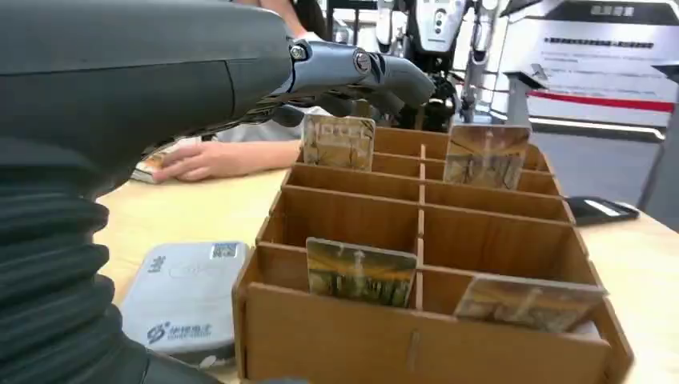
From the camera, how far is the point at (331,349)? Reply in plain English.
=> Seen from the camera, the point at (331,349) lies at a depth of 0.188 m.
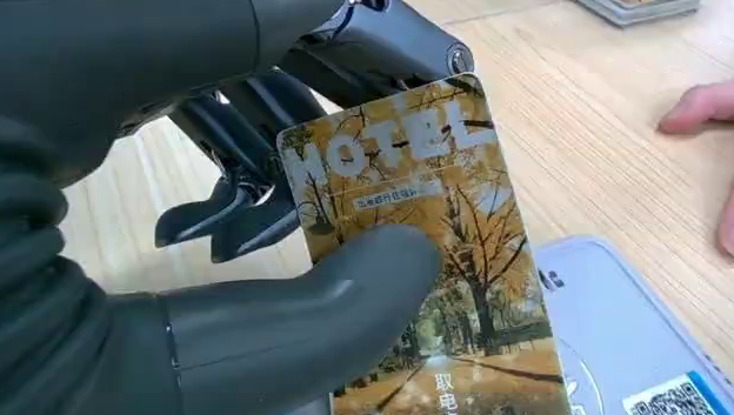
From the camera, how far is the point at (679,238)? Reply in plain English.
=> Seen from the camera, the point at (679,238) lies at a depth of 0.182 m.
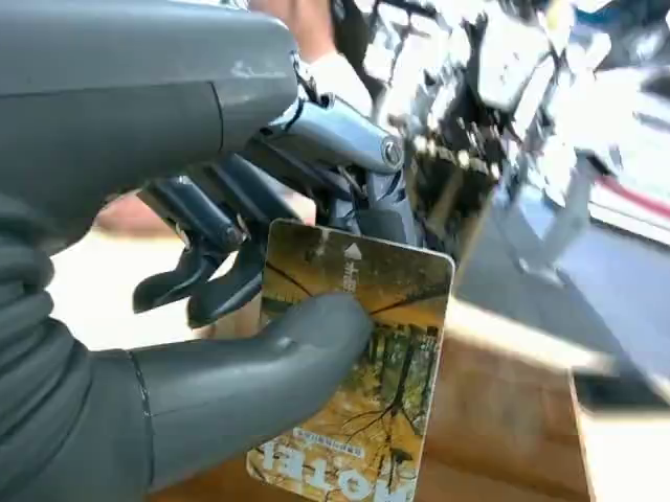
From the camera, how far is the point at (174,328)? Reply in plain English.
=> Seen from the camera, the point at (174,328) lies at a depth of 0.387 m.
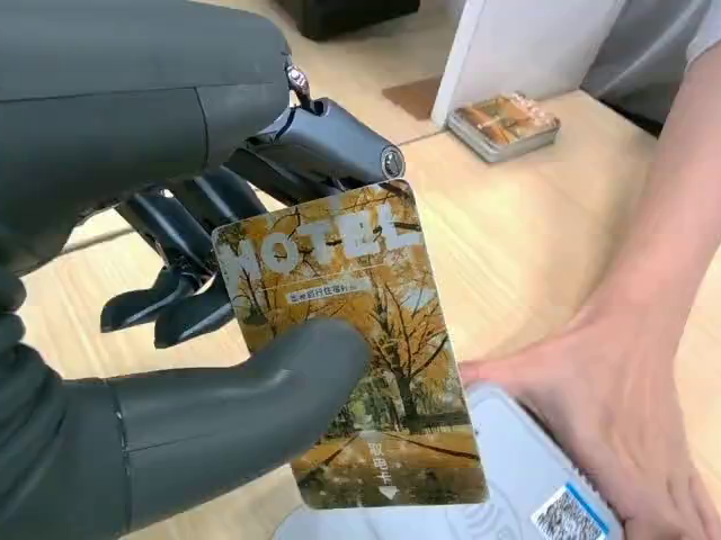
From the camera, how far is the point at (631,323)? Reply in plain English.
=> Seen from the camera, the point at (631,323) lies at a depth of 0.239 m.
